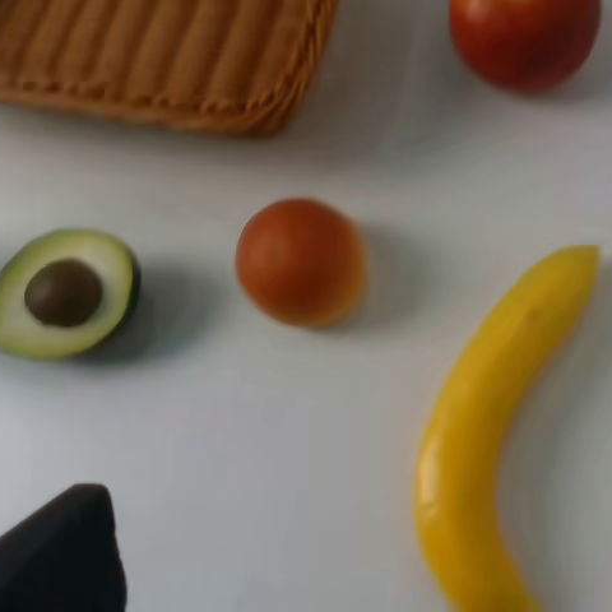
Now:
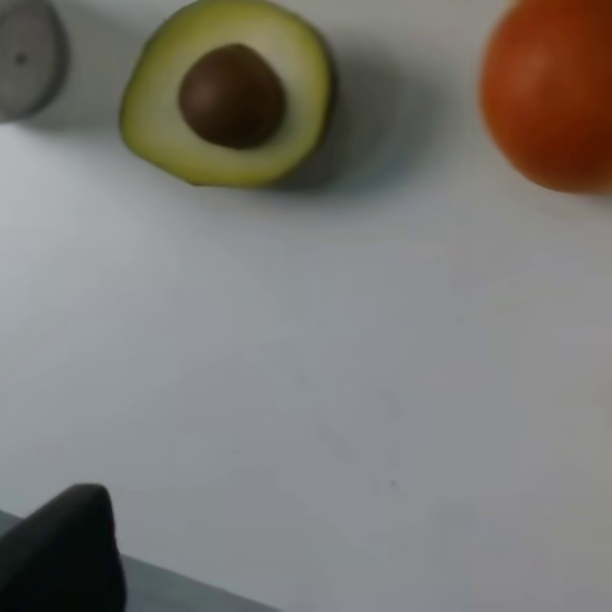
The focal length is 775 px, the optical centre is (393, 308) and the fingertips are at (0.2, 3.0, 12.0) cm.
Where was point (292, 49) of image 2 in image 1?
[107, 256]
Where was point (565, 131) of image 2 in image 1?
[286, 278]
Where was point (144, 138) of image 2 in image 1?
out of view
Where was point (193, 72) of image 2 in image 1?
[35, 277]
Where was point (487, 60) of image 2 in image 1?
[239, 248]
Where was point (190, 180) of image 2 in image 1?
[31, 356]
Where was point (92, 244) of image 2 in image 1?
out of view
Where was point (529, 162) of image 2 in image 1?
[271, 306]
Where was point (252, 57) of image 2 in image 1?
[78, 263]
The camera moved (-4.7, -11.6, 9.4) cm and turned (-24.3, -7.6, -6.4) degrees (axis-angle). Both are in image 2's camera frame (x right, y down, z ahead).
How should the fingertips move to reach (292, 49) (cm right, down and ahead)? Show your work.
Match in image 1: (107, 256)
Lens distortion: small
With the camera's turn undone = (107, 256) rotated by (24.3, 7.6, 6.4) degrees = (218, -127)
Shift in y = -127 - 49 = -176 px
Pixels from centre = -127 - 308 = -435 px
Depth = (focal length * move down - pixels from centre * move ahead) / shift = (775 * (-11.6) - (-435) * 9.4) / (-176) = (-8990 - (-4089)) / (-176) = -4901 / (-176) = 27.8 cm
Right of the camera = (x - centre x) * depth / focal length = (292 - 393) * 27.8 / 775 = -3.6 cm
Down from the camera = (y - centre y) * depth / focal length = (49 - 308) * 27.8 / 775 = -9.3 cm
Offset = (right, down, depth) - fingertips = (-3.6, -9.3, 27.8) - (0.2, 3.0, 12.0) = (-3.8, -12.3, 15.8) cm
If I closed now, would that point be between the fingertips? no
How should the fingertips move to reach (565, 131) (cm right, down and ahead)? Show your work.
Match in image 1: (286, 278)
Lens distortion: small
With the camera's turn undone = (286, 278) rotated by (24.3, 7.6, 6.4) degrees = (409, -84)
Shift in y = -84 - 131 = -215 px
Pixels from centre = -84 - 308 = -392 px
Depth = (focal length * move down - pixels from centre * move ahead) / shift = (775 * (-11.6) - (-392) * 9.4) / (-215) = (-8990 - (-3684.8)) / (-215) = -5305.2 / (-215) = 24.7 cm
Right of the camera = (x - centre x) * depth / focal length = (565 - 393) * 24.7 / 775 = 5.5 cm
Down from the camera = (y - centre y) * depth / focal length = (131 - 308) * 24.7 / 775 = -5.6 cm
Offset = (right, down, depth) - fingertips = (5.5, -5.6, 24.7) - (0.2, 3.0, 12.0) = (5.3, -8.6, 12.7) cm
If I closed now, would that point be between the fingertips? no
